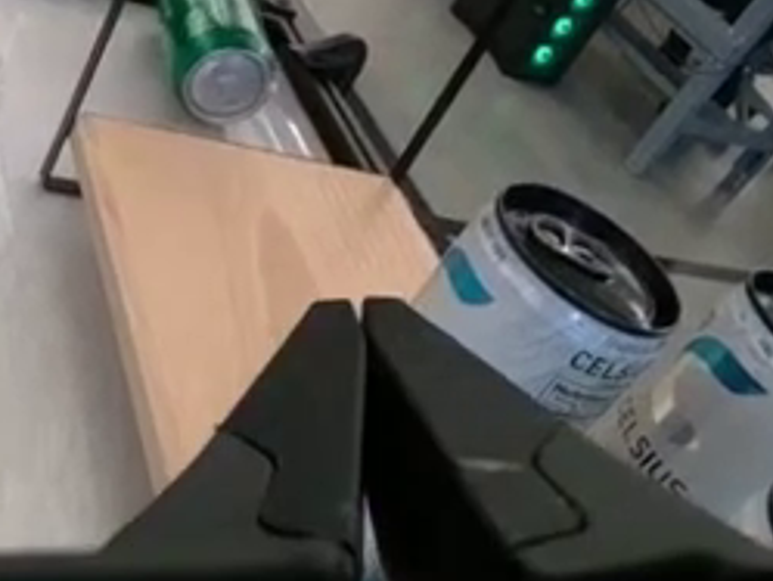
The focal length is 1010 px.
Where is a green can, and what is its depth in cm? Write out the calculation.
Location: (218, 57)
Opposite edges: (169, 48), (260, 31)
Span in pixels = √((260 - 169)² + (48 - 31)²) = 93 px
Physical span ≈ 5.9 cm
Depth = focal length × physical span / span in pixels = 1010 × 5.9 / 93 = 64.1 cm
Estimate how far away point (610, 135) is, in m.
3.56
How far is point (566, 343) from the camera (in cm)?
24.1
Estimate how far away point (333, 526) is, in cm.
6.1
